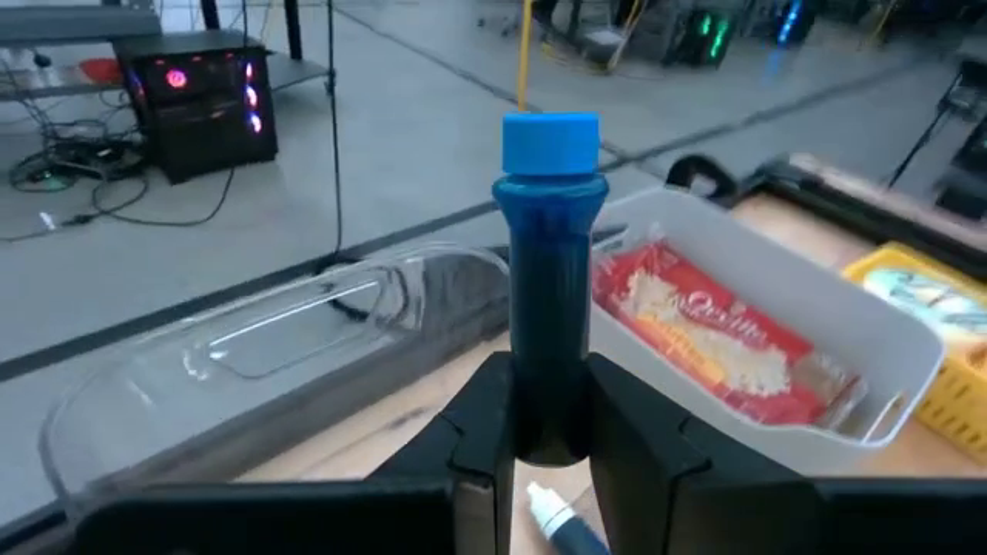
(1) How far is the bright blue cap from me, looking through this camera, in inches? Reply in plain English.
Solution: The bright blue cap appears at a camera distance of 3.2 inches.
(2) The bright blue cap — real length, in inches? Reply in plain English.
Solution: The actual length of the bright blue cap is close to 0.6 inches.
